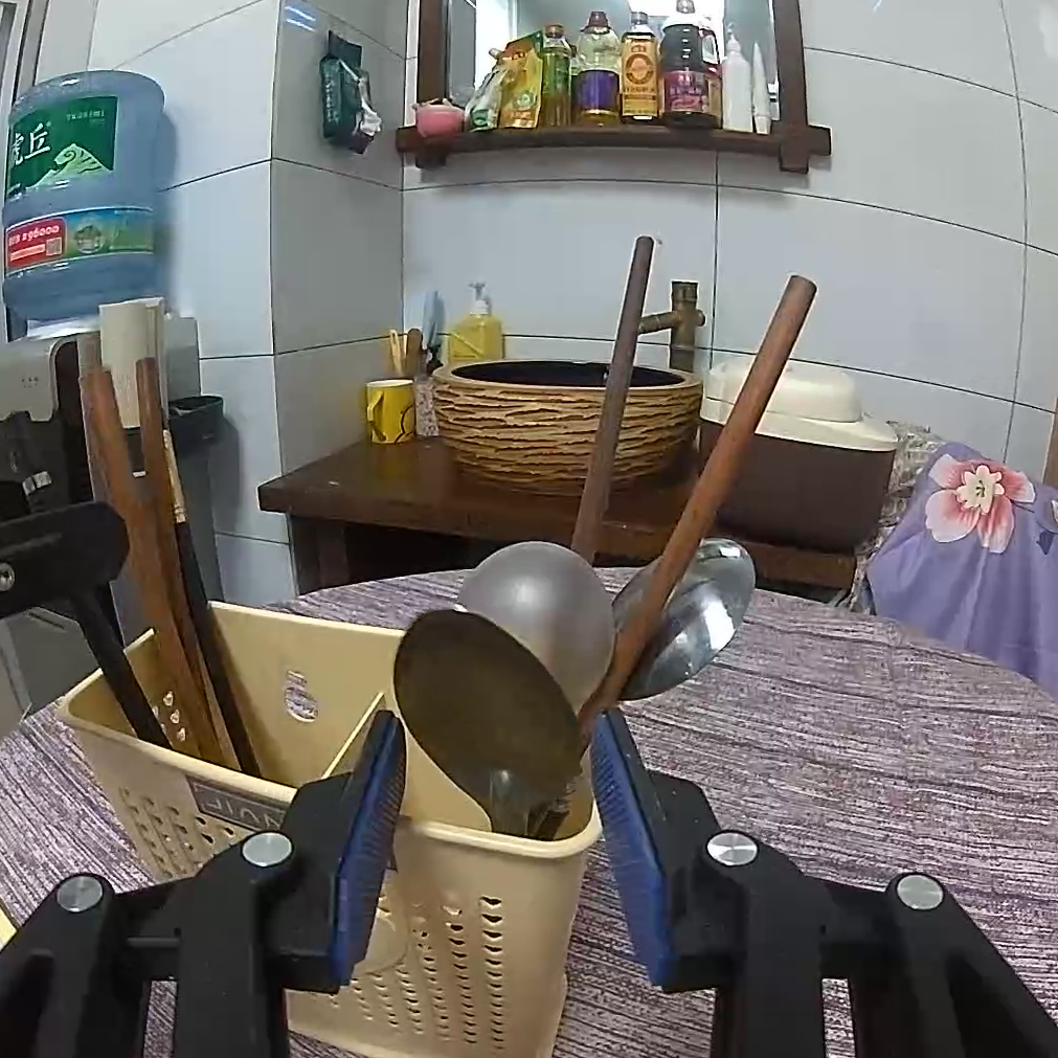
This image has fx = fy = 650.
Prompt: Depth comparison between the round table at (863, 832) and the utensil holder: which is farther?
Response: The round table.

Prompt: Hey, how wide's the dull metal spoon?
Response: About 4.8 cm.

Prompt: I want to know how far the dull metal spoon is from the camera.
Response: About 13.0 cm.

